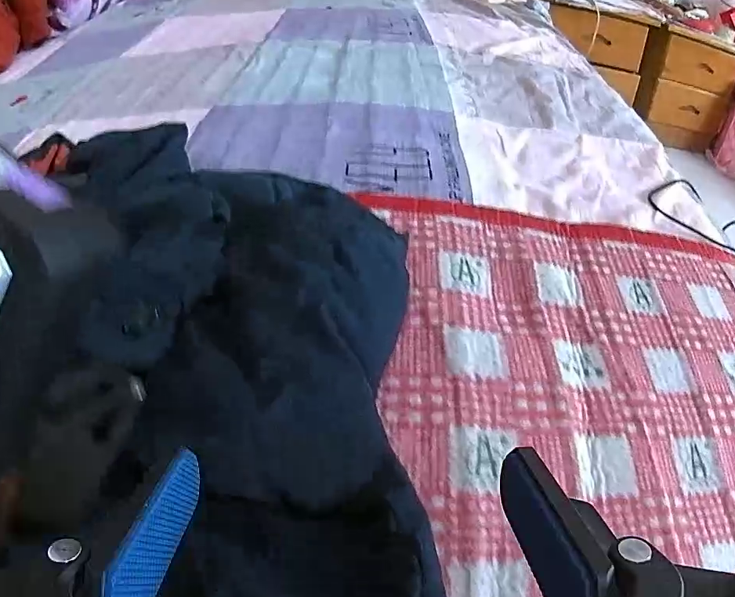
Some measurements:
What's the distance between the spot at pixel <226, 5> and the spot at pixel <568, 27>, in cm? 103.1 centimetres
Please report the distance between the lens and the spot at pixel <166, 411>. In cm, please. 20.5 centimetres
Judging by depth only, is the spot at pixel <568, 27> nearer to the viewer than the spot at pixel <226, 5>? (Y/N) N
